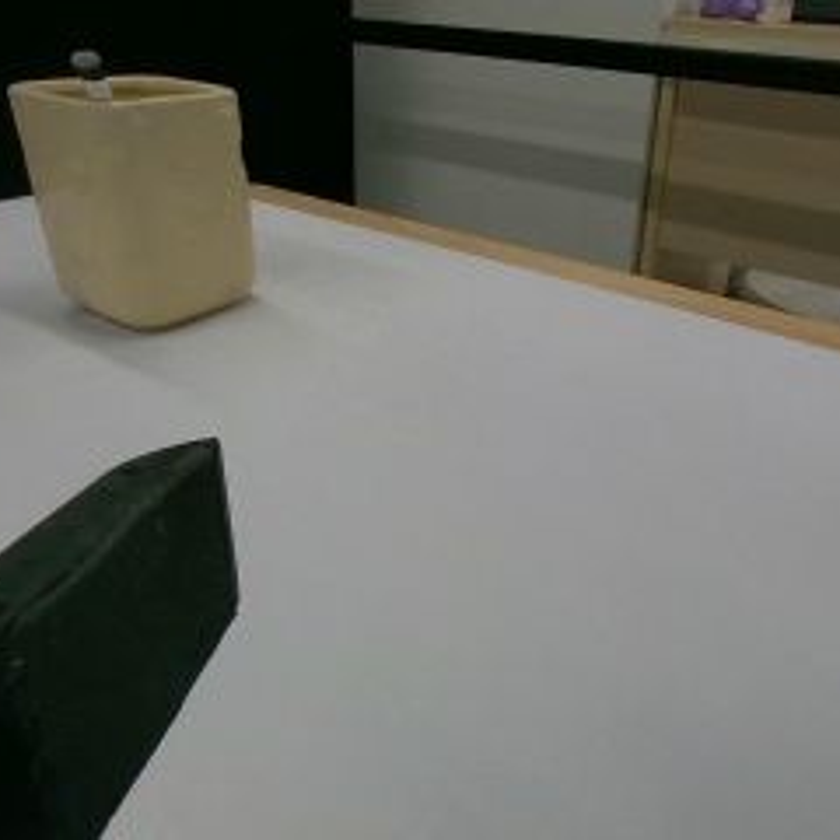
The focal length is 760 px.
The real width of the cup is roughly 4.0 in.
